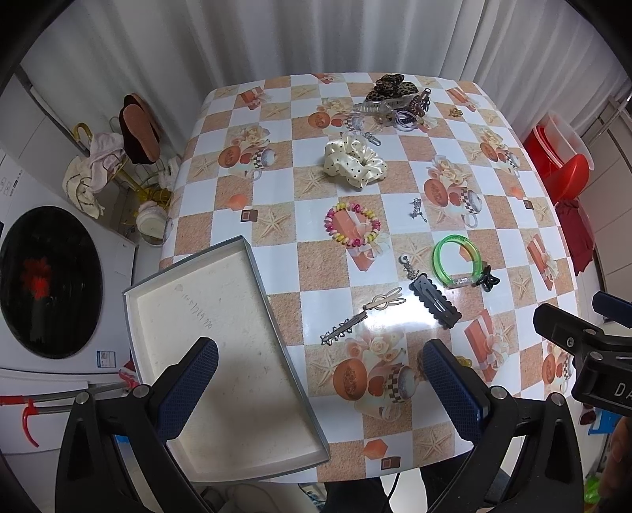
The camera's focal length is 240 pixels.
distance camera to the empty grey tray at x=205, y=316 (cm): 29.4
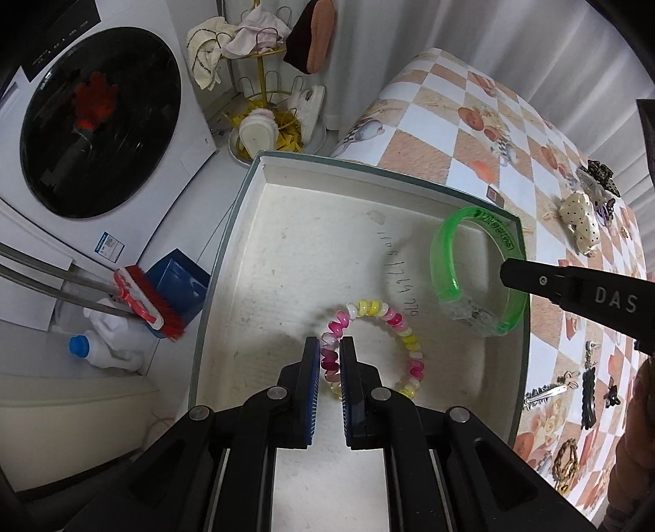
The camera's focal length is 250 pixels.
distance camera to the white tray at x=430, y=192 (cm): 16.7
